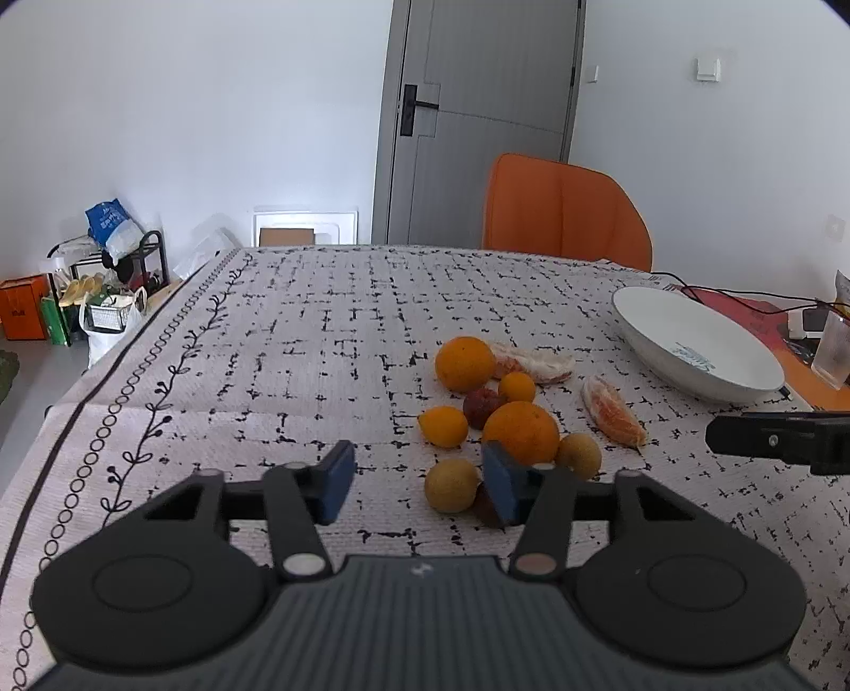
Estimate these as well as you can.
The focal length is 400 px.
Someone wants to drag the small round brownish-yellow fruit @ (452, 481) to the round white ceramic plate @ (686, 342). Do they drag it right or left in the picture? right
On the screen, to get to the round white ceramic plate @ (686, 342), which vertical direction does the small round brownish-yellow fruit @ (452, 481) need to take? up
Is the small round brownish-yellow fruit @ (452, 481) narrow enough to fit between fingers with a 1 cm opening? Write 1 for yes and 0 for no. 0
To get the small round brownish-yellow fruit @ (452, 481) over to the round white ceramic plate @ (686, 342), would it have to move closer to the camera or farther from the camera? farther
